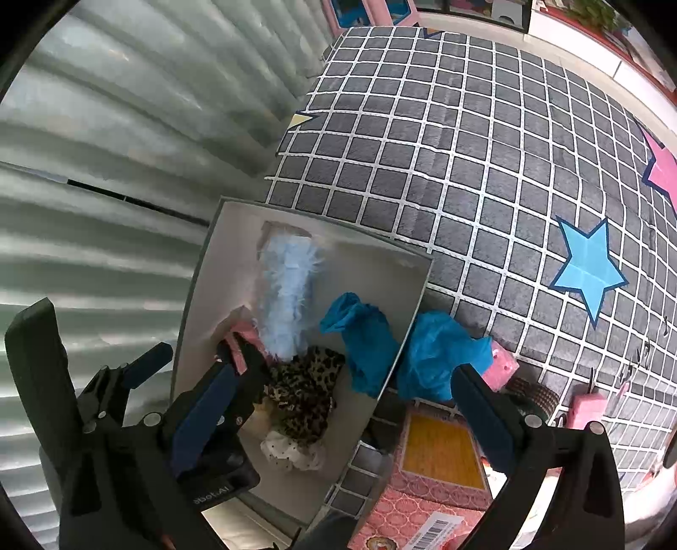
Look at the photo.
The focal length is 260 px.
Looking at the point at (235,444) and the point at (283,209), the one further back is the point at (283,209).
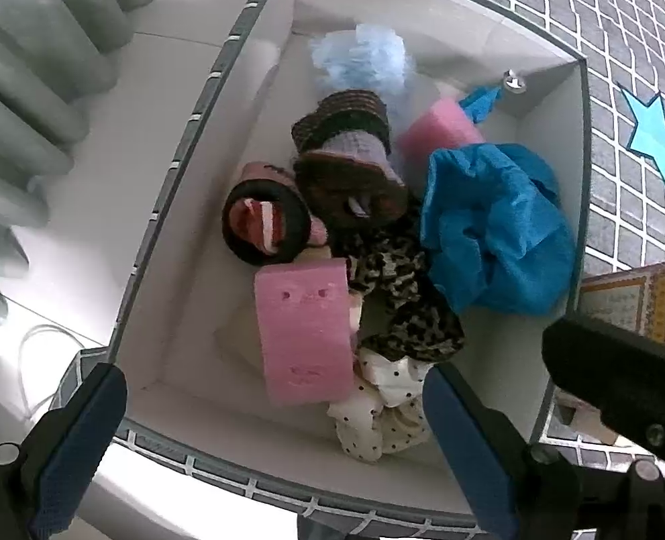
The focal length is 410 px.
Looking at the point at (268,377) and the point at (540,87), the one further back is the point at (540,87).
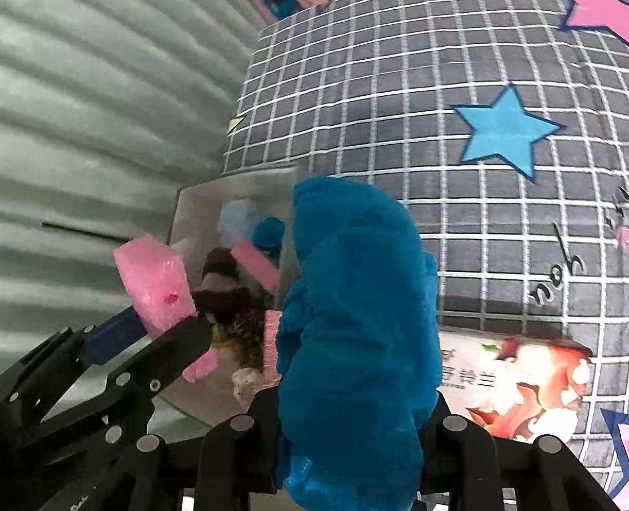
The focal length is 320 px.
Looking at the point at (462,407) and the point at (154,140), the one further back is the point at (154,140).
